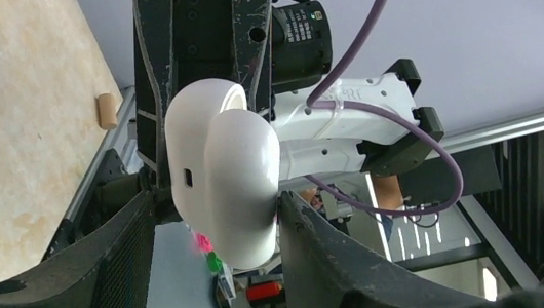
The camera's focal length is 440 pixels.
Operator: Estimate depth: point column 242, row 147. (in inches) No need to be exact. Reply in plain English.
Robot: The range from the camera to point column 242, row 147 is 5in.
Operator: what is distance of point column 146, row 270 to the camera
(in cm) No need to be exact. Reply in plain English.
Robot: In this image, the depth of point column 146, row 270 is roughly 12cm.
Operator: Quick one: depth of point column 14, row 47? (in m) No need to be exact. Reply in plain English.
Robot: Along the camera's viewing axis, point column 14, row 47 is 0.46m out.
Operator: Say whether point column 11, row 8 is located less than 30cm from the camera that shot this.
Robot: no
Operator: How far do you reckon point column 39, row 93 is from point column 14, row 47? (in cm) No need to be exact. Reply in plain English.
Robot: The segment joining point column 39, row 93 and point column 14, row 47 has a length of 6cm.
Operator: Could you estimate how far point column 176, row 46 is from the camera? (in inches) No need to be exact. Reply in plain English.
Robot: Point column 176, row 46 sits 9in from the camera.
